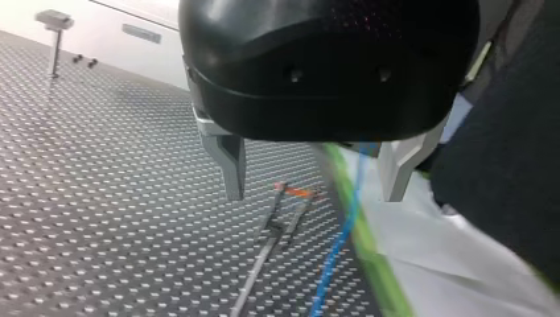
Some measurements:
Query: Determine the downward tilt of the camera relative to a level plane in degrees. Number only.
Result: 23
